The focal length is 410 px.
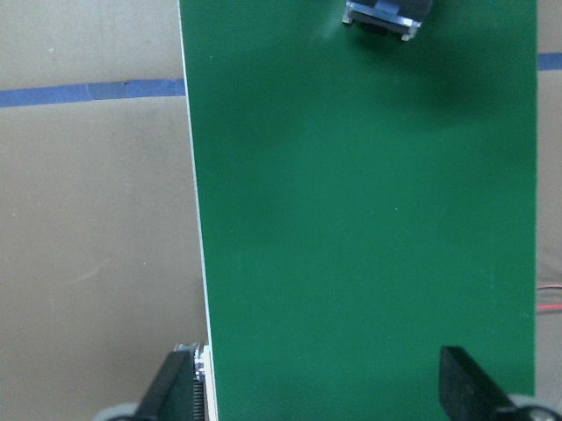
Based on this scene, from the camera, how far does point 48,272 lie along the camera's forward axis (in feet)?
0.851

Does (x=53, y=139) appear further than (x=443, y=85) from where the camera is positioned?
Yes

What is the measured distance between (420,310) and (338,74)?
0.364 feet

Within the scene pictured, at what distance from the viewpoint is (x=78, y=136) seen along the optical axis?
0.817 ft

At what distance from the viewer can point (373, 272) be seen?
0.604 feet

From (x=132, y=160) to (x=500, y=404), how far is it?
223mm

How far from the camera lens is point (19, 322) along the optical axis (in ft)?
0.864

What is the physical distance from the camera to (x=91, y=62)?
9.61 inches

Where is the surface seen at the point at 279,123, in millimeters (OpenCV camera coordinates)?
(-1, -38, 176)

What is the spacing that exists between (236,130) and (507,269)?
5.31 inches

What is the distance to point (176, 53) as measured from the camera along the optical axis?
24.3 centimetres

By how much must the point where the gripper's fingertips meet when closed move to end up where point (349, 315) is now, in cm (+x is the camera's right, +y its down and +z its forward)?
(1.8, -1.0, 2.6)

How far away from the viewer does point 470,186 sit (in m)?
0.179

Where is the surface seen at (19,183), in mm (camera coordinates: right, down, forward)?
(-163, -17, 253)

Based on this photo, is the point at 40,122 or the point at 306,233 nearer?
the point at 306,233

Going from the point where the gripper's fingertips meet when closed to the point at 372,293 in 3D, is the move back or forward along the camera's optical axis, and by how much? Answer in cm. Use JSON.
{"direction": "forward", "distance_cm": 2.5}

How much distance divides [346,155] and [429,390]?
0.383 ft

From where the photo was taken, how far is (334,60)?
17.3 centimetres

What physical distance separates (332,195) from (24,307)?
0.712 feet

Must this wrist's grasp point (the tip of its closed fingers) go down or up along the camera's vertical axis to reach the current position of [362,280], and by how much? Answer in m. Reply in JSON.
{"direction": "up", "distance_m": 0.026}

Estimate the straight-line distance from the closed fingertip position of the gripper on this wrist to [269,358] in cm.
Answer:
3.5

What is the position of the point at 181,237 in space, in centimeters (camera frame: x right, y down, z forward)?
(-6.4, 1.7, 25.6)

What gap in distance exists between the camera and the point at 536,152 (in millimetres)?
176

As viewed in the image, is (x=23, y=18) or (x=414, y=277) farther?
(x=23, y=18)

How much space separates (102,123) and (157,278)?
0.334 feet
